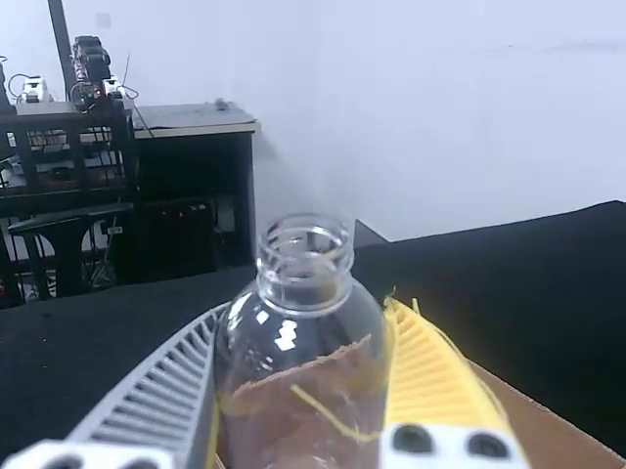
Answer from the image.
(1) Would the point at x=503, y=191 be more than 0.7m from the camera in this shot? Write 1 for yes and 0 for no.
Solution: 1
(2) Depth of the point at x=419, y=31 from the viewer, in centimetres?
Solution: 119.1cm
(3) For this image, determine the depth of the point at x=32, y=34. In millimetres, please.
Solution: 1565mm
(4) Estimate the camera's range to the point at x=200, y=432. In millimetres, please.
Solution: 87mm
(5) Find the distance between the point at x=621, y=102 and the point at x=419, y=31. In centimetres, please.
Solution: 57.5cm
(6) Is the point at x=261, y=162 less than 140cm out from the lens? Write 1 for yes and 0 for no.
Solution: 0
